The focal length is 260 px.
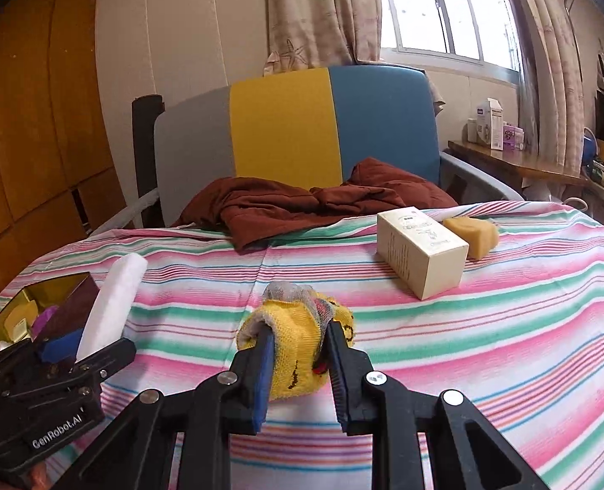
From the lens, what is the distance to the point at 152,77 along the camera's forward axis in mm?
967

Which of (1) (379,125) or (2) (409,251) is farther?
(1) (379,125)

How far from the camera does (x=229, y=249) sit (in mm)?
339

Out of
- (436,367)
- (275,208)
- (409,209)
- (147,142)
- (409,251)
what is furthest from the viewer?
(147,142)

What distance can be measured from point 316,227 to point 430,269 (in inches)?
6.43

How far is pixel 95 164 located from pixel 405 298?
1561 millimetres

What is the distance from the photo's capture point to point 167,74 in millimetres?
965

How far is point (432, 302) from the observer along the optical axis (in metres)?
0.21

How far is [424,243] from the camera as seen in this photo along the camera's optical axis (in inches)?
8.33

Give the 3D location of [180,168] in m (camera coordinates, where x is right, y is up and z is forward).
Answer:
(-0.488, 0.313, 0.926)

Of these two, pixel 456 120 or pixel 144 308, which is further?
pixel 456 120

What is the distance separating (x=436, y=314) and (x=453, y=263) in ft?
0.16

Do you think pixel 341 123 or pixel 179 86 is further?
pixel 179 86

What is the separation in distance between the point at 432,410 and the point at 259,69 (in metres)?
1.26

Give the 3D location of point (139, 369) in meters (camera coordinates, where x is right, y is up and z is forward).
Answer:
(-0.137, -0.103, 0.166)

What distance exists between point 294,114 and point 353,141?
228 mm

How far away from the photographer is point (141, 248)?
0.39m

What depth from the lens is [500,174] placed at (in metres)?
0.69

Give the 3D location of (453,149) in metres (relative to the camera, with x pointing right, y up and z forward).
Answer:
(0.713, 0.458, 1.005)

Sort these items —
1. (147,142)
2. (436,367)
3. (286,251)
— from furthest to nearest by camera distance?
(147,142) > (286,251) > (436,367)

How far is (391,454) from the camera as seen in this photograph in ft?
0.14

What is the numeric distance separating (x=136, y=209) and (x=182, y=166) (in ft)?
0.82

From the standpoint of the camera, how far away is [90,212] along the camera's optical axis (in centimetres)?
99.1
